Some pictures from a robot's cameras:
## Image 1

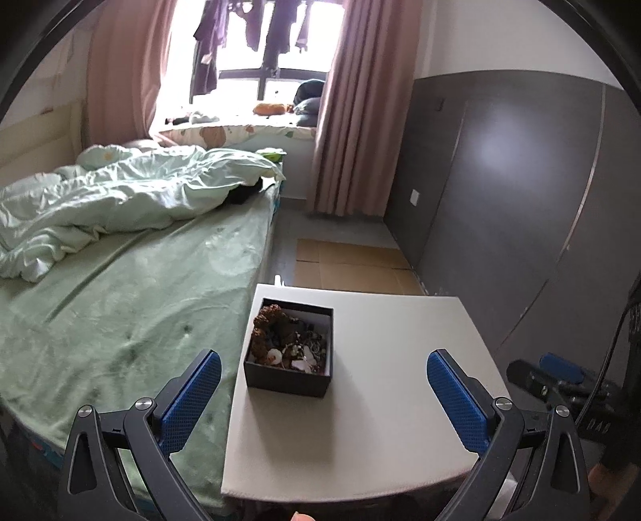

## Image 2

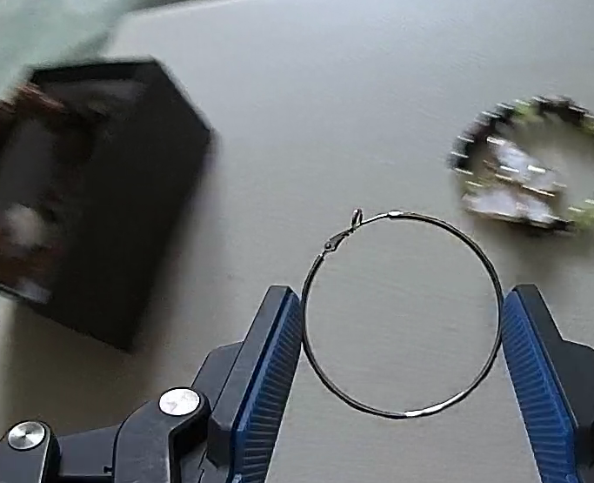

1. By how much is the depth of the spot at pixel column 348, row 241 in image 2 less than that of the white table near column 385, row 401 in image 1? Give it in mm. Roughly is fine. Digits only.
90
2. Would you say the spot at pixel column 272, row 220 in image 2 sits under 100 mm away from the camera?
no
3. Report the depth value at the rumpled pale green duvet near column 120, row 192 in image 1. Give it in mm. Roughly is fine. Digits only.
531
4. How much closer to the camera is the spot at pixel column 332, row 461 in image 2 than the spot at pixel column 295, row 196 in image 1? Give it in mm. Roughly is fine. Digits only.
1586
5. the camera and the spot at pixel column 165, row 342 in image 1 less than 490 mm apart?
yes
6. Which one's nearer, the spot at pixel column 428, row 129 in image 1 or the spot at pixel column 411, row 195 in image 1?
spot at pixel column 428, row 129 in image 1
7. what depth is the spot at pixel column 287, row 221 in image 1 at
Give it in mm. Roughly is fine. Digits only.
1655
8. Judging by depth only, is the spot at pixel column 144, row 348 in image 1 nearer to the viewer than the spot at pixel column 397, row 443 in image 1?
no
